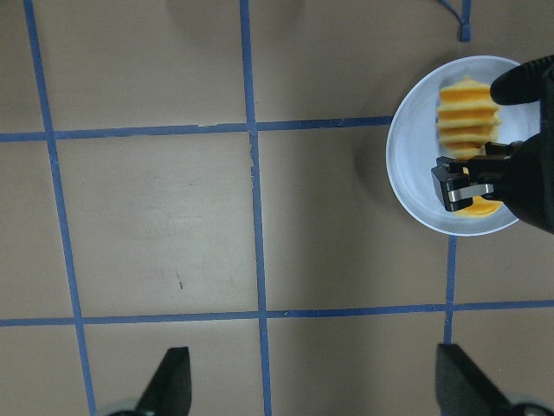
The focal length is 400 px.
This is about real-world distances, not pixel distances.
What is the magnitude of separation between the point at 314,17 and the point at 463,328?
1.395 ft

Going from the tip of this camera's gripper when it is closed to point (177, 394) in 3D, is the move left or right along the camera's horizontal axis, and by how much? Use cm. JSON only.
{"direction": "left", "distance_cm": 4.5}

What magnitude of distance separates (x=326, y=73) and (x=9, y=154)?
1.264 feet

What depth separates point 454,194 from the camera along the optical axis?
0.326 m

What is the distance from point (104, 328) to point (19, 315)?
11.1 cm

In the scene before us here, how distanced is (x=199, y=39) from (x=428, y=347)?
47.6 cm

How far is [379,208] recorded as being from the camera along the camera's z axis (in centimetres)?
49.0

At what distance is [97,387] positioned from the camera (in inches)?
21.46

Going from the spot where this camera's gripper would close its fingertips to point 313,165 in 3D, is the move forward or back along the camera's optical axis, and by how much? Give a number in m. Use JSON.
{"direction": "forward", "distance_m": 0.318}

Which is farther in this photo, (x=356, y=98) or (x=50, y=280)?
(x=50, y=280)

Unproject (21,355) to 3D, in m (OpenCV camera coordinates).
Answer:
(-0.346, 0.196, 0.535)

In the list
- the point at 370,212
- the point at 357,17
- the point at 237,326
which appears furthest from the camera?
the point at 237,326

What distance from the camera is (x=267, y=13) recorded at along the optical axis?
1.448 ft

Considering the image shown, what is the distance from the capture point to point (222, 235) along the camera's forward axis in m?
0.497

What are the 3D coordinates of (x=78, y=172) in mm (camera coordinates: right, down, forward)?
(-241, -44, 481)

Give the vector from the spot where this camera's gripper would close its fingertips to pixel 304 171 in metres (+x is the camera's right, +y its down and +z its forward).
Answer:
(0.017, -0.103, 0.320)

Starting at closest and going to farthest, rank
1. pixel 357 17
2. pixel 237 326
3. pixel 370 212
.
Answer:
pixel 357 17 < pixel 370 212 < pixel 237 326

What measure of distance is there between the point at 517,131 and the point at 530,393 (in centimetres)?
35.5

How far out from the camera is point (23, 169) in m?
0.480

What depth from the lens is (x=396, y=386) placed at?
543 mm

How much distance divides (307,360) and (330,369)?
33 millimetres

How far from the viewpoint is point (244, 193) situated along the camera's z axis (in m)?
0.486

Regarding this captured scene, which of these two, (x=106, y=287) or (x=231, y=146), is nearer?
(x=231, y=146)

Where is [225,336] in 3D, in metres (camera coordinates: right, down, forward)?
(-0.071, 0.167, 0.528)

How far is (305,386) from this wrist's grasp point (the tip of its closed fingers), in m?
0.424

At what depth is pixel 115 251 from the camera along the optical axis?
503 mm
